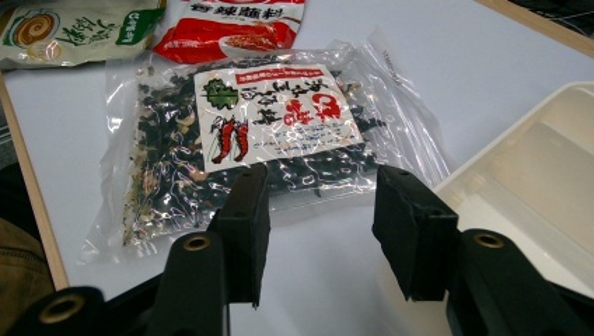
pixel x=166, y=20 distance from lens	14.3 in
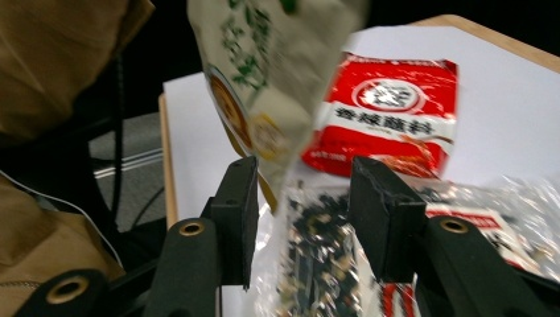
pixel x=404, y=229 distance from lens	2.8 in
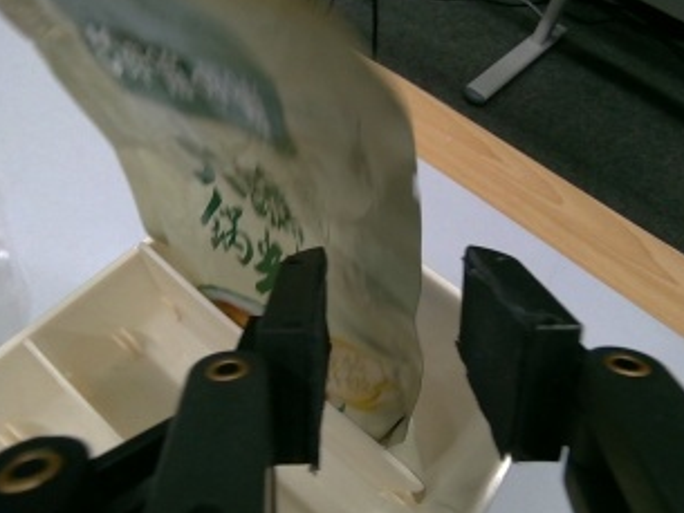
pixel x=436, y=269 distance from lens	10.3 in
